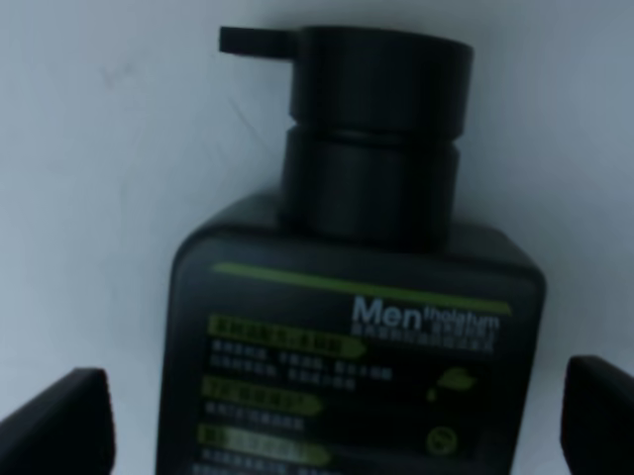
### For this image, determine the depth of the spot at <238, 165>.
1: 23 inches
2: 11 inches
3: 5 inches
3

### Between the spot at <580, 174> and the spot at <469, 384>, how far is it?
1: 2 inches
2: 1 inch
1

### Which is farther from the spot the photo was taken from, the spot at <580, 174> or the spot at <469, 384>?
1: the spot at <469, 384>
2: the spot at <580, 174>
2

### Is it the spot at <65, 152> or the spot at <494, 298> that's closer to the camera?
1: the spot at <65, 152>
2: the spot at <494, 298>
2

### What's the distance from my viewpoint to the spot at <393, 456>?
1: 38 inches
2: 18 inches
3: 4 inches
4: 9 inches
3

### Give an estimate of the distance between the spot at <65, 152> and the spot at <393, 456>.
1: 6 inches
2: 4 inches
2

### depth of the spot at <515, 173>
1: 3 inches
2: 5 inches
3: 1 inch
4: 2 inches
2

